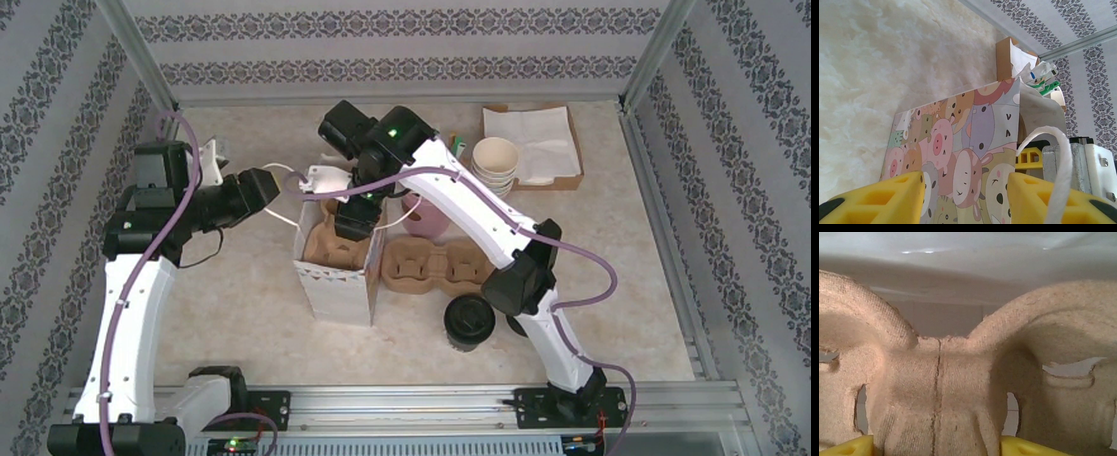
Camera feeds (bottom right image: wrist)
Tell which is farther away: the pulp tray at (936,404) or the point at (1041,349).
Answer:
point at (1041,349)
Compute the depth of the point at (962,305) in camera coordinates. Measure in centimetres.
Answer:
29.8
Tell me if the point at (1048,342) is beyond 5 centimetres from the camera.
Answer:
yes
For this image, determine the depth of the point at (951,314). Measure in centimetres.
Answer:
29.8
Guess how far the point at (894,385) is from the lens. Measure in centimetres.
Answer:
8.1
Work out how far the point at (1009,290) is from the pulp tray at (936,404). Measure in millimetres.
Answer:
235
